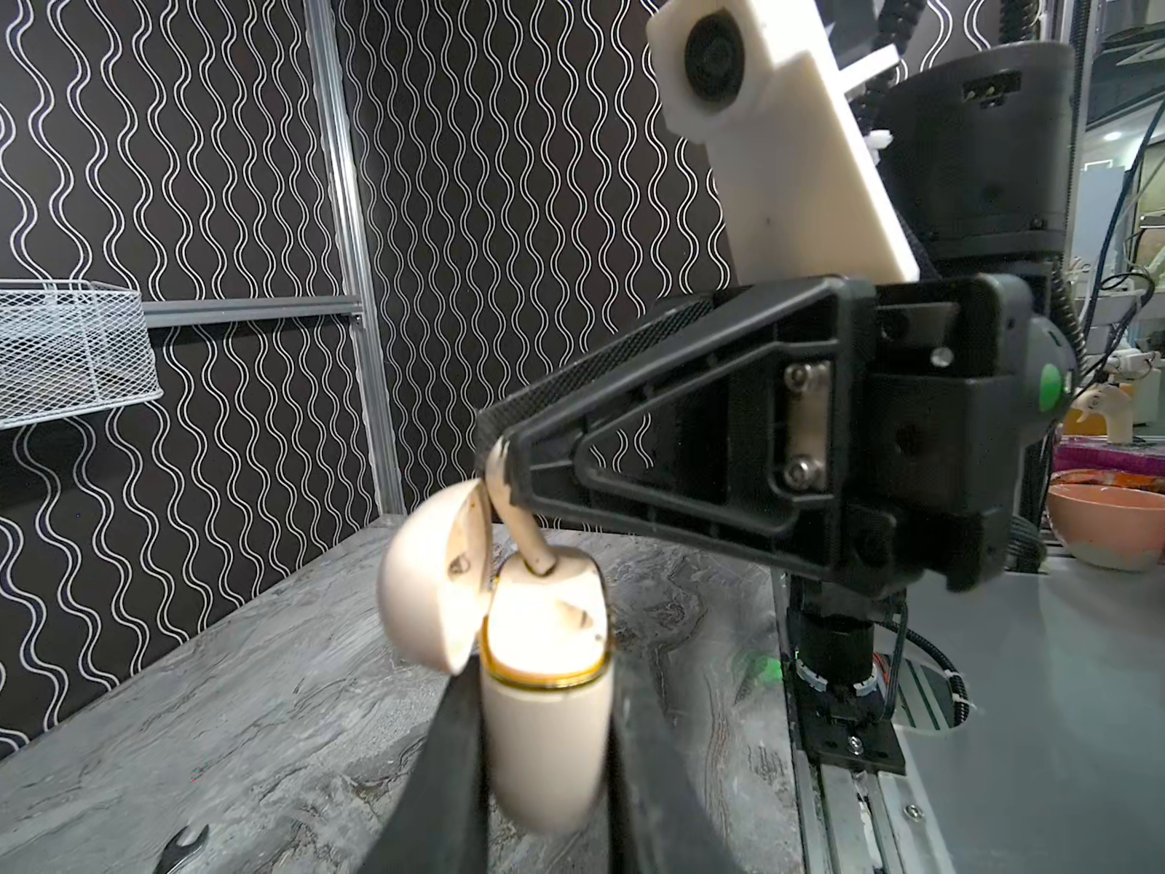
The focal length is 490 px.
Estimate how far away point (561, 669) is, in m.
0.07
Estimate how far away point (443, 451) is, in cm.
97.9
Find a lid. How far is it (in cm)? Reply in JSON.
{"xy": [437, 559], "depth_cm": 7.7}
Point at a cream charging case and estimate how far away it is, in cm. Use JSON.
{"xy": [539, 617], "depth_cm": 7.9}
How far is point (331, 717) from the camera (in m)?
0.49
